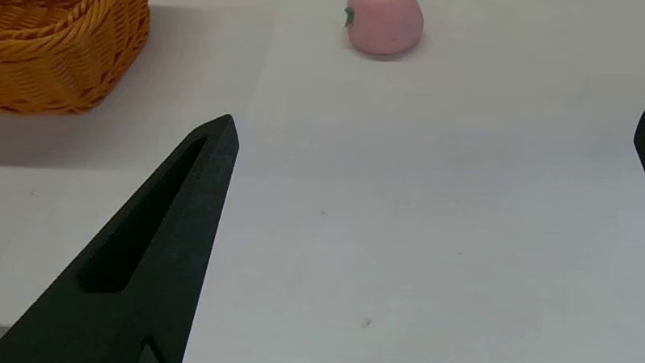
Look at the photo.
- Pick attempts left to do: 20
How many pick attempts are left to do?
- There are 20 pick attempts left to do.
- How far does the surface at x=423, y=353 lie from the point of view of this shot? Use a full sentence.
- In camera coordinates, the surface at x=423, y=353 has a depth of 9.8 inches.
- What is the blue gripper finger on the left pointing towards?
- The gripper finger on the left is black, not blue, and it points up towards the top of the photo.
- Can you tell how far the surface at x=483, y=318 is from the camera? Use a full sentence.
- The depth of the surface at x=483, y=318 is 10.1 inches.
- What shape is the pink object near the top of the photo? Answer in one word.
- Round
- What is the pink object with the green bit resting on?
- On a white surface
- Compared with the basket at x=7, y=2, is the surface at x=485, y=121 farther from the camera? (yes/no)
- No
